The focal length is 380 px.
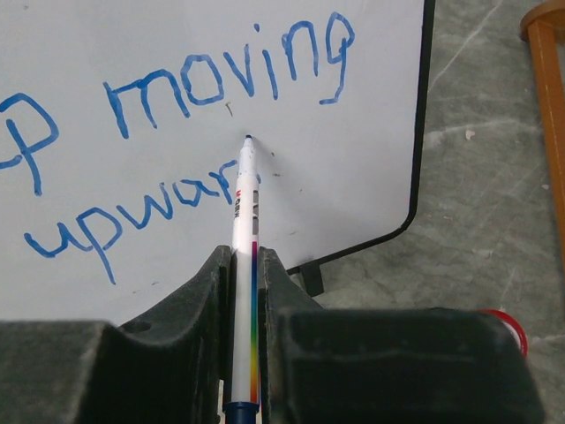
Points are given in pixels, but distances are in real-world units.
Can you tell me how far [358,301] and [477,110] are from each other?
8.04 inches

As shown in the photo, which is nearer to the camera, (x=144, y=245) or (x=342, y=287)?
(x=144, y=245)

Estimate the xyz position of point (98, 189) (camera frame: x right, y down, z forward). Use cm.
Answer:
(-9.3, -1.1, 18.7)

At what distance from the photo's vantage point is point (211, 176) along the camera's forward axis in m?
0.196

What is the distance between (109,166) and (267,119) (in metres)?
0.079

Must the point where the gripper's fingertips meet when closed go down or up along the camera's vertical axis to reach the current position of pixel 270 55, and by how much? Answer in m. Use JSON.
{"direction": "up", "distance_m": 0.085}

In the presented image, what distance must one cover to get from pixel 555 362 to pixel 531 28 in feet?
0.934

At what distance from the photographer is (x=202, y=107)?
0.566 ft

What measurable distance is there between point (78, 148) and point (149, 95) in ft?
0.142

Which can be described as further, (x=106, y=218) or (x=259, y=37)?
(x=106, y=218)

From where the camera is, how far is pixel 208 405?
8.4cm

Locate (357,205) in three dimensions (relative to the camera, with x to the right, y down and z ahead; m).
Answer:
(0.044, -0.004, 0.229)

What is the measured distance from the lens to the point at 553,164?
31.7 cm

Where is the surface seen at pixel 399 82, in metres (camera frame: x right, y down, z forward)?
(0.055, -0.062, 0.184)

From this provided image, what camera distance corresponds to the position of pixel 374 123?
196mm

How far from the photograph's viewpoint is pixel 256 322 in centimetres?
11.7

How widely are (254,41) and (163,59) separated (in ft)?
0.127

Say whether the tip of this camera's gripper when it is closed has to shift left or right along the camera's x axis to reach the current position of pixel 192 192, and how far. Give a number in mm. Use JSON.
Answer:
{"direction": "left", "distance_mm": 34}

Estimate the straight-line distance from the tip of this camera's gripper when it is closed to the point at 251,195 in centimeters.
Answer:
2.7

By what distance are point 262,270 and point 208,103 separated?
3.51 inches

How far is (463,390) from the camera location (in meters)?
0.031

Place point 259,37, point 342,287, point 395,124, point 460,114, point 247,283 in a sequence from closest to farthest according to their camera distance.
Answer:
point 247,283
point 259,37
point 395,124
point 342,287
point 460,114

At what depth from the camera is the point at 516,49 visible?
372 millimetres

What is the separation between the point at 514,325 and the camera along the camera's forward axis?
22.4cm

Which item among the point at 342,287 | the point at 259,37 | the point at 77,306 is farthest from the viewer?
the point at 342,287

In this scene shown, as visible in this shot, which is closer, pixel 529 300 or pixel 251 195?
pixel 251 195

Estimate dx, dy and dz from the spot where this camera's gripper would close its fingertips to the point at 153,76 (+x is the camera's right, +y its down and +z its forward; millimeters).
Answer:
(-42, -76, 11)
